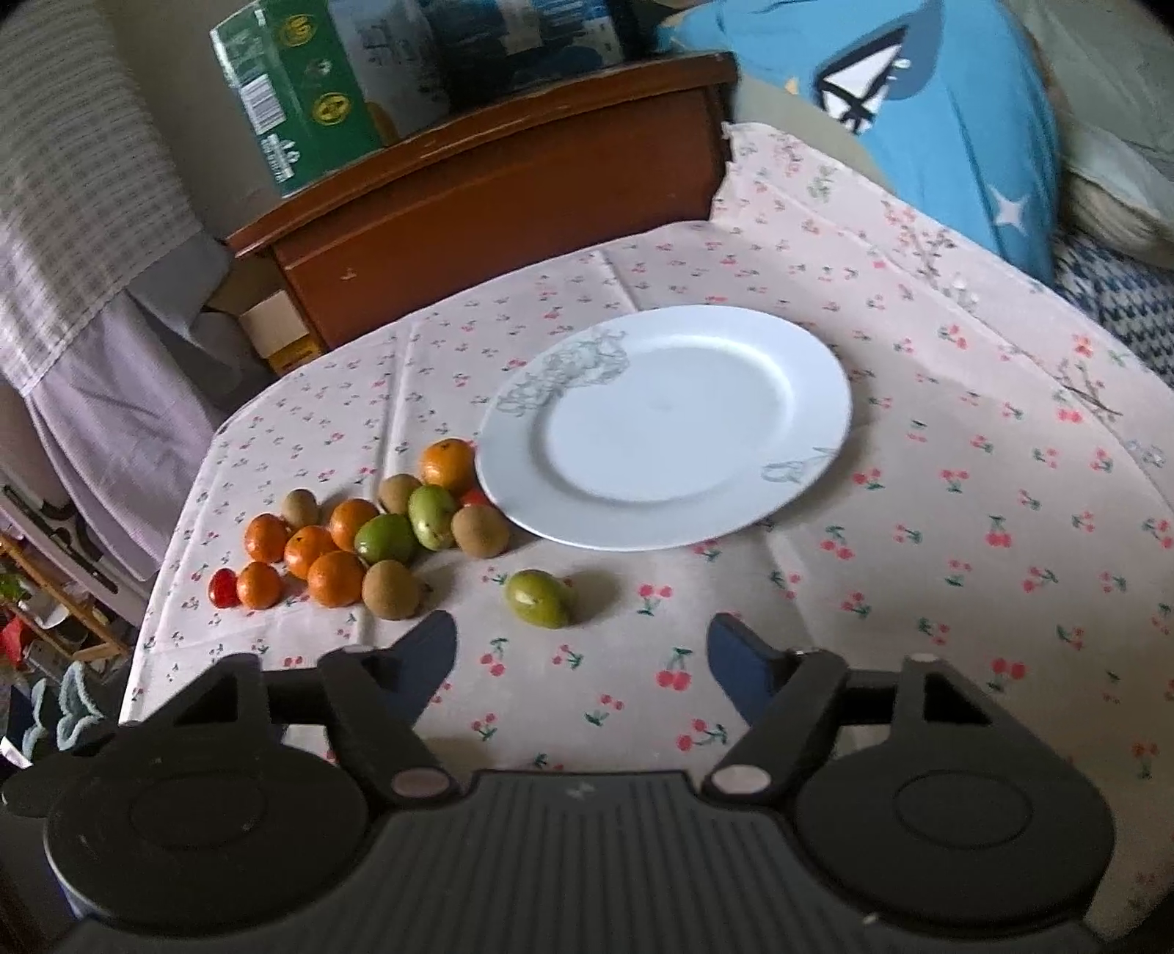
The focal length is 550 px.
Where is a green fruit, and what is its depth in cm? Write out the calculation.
Location: (540, 597)
Edges: (505, 598), (570, 598)
Size in pixels = 570 - 505 = 65 px
True size ≈ 2.8 cm
Distance from the camera = focal length · true size / size in pixels = 550 · 2.8 / 65 = 23.7 cm
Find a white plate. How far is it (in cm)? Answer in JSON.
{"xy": [658, 428], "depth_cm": 29.4}
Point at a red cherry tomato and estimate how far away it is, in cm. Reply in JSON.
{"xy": [221, 588], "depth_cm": 29.7}
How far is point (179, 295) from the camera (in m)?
0.536
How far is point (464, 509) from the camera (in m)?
0.259
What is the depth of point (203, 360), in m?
0.573
